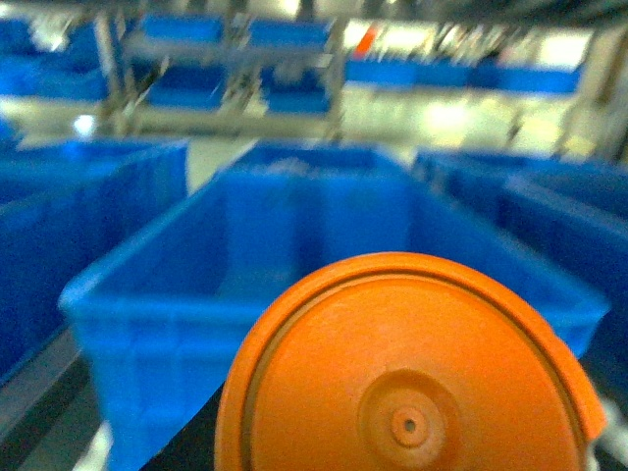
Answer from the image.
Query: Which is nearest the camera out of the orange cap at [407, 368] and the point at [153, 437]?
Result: The orange cap at [407, 368]
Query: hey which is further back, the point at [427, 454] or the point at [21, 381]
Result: The point at [21, 381]
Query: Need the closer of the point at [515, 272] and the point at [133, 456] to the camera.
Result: The point at [133, 456]
